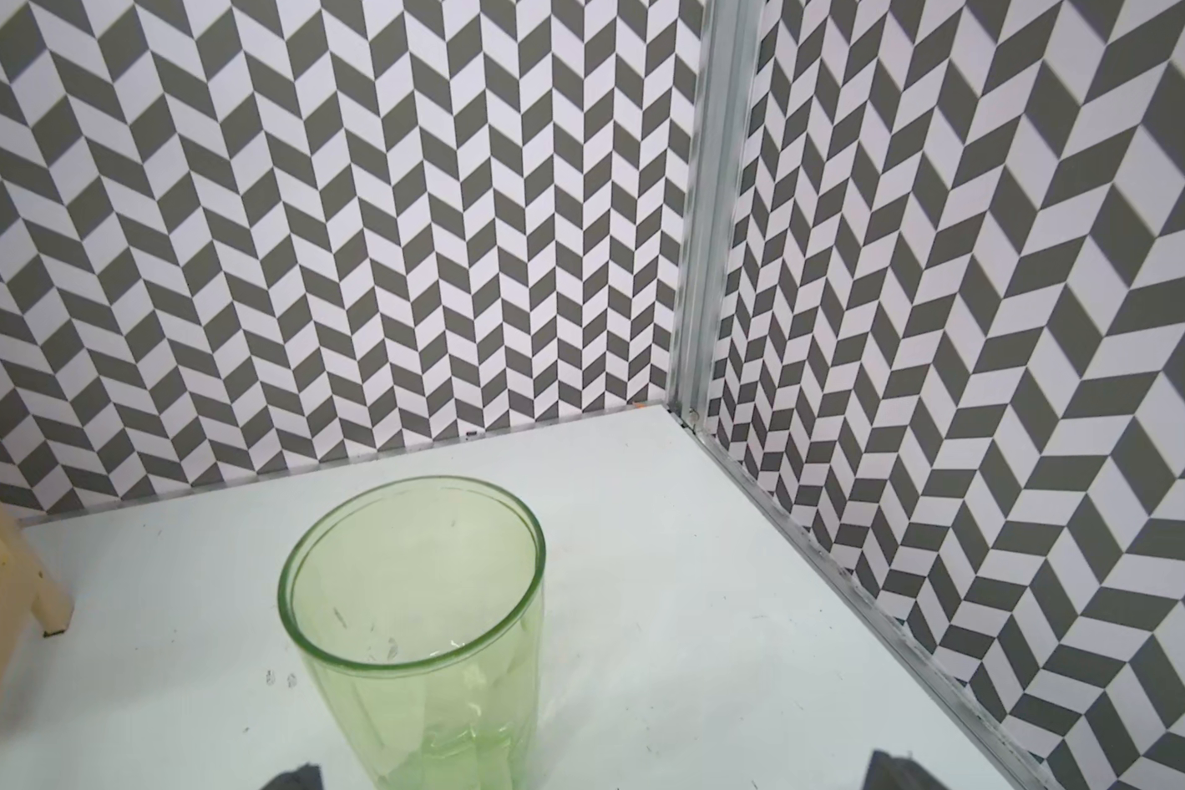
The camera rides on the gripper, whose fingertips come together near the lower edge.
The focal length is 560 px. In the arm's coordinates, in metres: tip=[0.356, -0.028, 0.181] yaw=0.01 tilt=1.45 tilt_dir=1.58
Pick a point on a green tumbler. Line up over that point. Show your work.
Green tumbler: at (417, 663)
Going straight down, the gripper lands: below the picture
Gap right in the picture ≈ -0.039 m
Gap up in the picture ≈ 0.043 m
Picture right, in the arm's axes = (cos(yaw), sin(yaw)) = (cos(0.01), sin(0.01)) = (1.000, 0.010)
Picture up, in the arm's axes = (-sin(yaw), cos(yaw)) = (-0.010, 1.000)
Move = gap right × picture right + gap up × picture up = -0.039 × (1.000, 0.010) + 0.043 × (-0.010, 1.000) = (-0.039, 0.043) m
New position = tip + move = (0.356, -0.028) + (-0.039, 0.043) = (0.317, 0.015) m
Distance to move = √((-0.039)² + 0.043²) = 0.058 m
Lined up before moving (within 0.02 m)? 0.058 ≥ 0.02, so no
